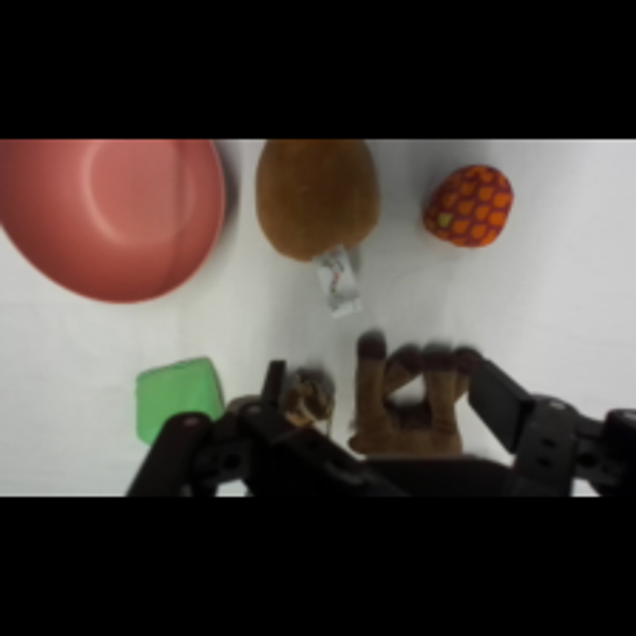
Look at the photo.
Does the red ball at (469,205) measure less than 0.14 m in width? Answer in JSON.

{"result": true}

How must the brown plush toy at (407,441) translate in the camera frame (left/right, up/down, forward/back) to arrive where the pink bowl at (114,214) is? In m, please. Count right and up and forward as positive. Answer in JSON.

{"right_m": -0.274, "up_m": 0.218, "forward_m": -0.029}

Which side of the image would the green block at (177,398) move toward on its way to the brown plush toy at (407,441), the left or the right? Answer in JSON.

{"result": "right"}

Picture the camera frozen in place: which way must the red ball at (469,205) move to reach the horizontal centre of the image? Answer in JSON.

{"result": "left"}

